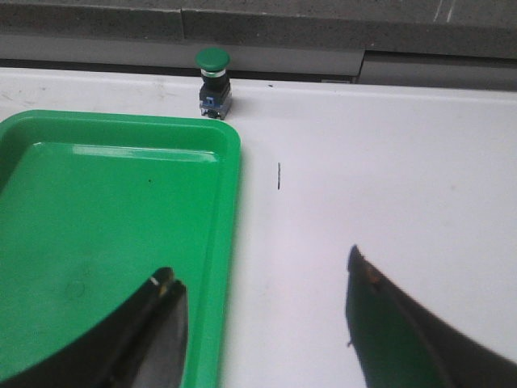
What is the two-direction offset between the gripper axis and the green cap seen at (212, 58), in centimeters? 5.3 left; 4.7 up
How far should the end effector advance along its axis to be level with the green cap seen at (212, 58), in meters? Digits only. 0.362
